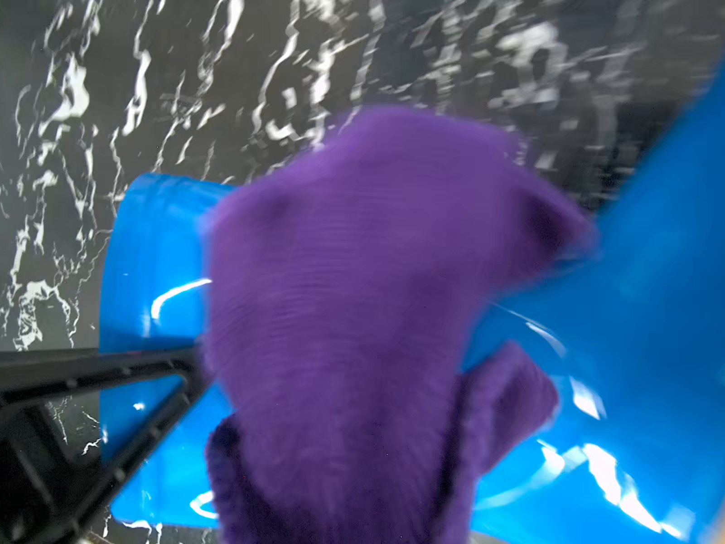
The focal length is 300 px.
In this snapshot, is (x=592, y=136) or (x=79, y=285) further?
(x=79, y=285)

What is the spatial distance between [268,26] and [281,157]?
76 mm

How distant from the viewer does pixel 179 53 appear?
0.663 ft

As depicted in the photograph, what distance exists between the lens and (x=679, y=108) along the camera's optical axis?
160 mm

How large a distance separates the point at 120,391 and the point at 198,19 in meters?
0.214

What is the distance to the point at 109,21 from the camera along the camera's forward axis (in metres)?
0.209

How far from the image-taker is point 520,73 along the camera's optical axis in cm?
17.1

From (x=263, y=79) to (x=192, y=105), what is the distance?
0.167 feet

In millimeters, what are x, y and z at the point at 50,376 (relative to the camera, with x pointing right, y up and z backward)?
(-96, -30, -93)

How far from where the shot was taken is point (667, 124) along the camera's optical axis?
161 millimetres

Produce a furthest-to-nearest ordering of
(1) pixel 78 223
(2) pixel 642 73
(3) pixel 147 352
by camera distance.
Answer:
(1) pixel 78 223, (2) pixel 642 73, (3) pixel 147 352

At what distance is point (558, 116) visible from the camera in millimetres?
168

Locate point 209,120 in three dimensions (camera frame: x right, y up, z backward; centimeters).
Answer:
(-10.0, 9.2, -20.0)

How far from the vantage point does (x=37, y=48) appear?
0.718 ft

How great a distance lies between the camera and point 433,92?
17.8cm

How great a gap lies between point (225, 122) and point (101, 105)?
0.095 metres

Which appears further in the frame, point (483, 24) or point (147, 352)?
point (483, 24)
